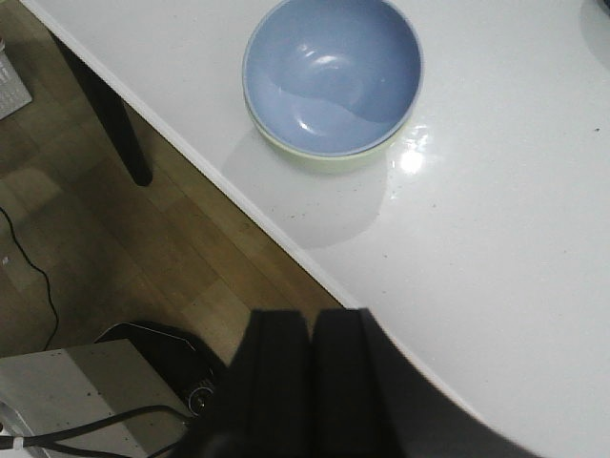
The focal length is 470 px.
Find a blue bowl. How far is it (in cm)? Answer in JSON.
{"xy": [334, 66], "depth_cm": 40.8}
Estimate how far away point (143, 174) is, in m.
1.162
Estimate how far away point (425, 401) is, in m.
0.077
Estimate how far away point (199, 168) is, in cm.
40.8
